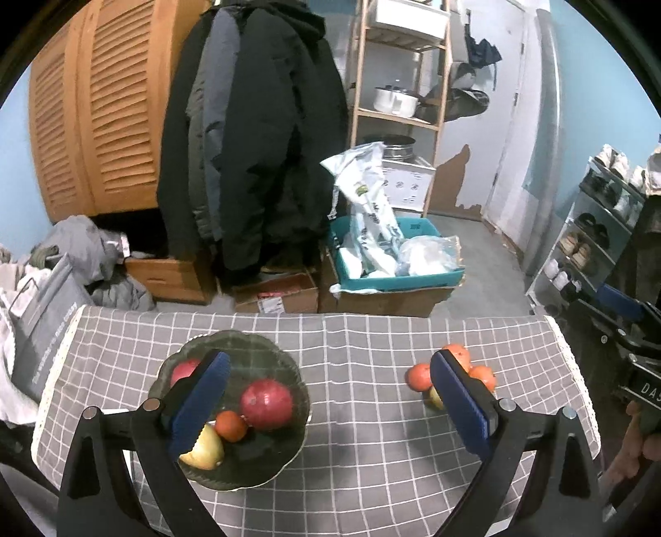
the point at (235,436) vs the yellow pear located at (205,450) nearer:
yellow pear located at (205,450)
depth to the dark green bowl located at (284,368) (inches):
13.9
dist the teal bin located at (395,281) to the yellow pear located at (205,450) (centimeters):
52.4
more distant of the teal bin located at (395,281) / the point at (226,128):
teal bin located at (395,281)
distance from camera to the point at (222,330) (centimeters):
41.0
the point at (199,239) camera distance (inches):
24.1
